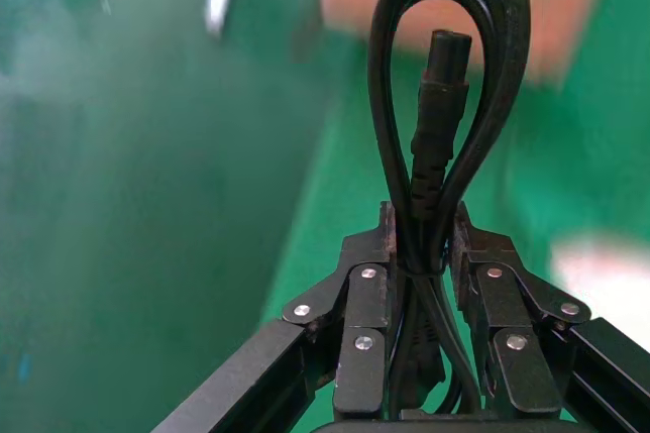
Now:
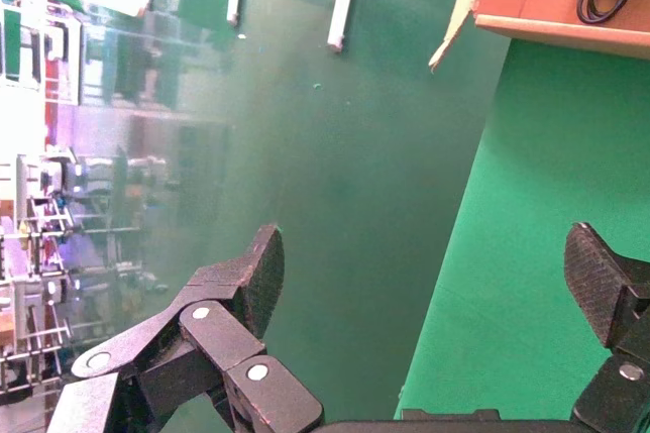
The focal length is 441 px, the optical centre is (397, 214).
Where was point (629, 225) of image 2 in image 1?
hidden
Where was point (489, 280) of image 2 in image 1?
[331, 253]
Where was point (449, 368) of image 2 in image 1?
hidden
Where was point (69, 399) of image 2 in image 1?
on the gripper
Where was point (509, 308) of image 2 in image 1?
hidden
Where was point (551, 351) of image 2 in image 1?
hidden
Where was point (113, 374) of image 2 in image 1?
on the gripper
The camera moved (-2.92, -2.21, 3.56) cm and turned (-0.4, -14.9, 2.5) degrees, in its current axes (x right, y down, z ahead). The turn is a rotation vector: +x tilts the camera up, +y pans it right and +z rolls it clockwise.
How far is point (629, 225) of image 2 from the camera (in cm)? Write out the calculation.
Match in image 1: hidden, so can't triangulate
Depth by eye ~ 28.7 cm
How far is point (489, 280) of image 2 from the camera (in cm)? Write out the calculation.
Match in image 1: (331, 253)
Lens distortion: small
Corrected for the turn = (331, 253) rotated by (0.4, 14.9, -2.5) degrees = (448, 250)
Parallax in x = 448 - 489 = -41 px
Pixels from centre = 448 - 397 = 51 px
Depth = (focal length * move right - pixels from centre * move ahead) / parallax = (441 * (-2.92) - 51 * 3.56) / (-41) = (-1287.72 - 181.56) / (-41) = -1469.28 / (-41) = 35.8 cm
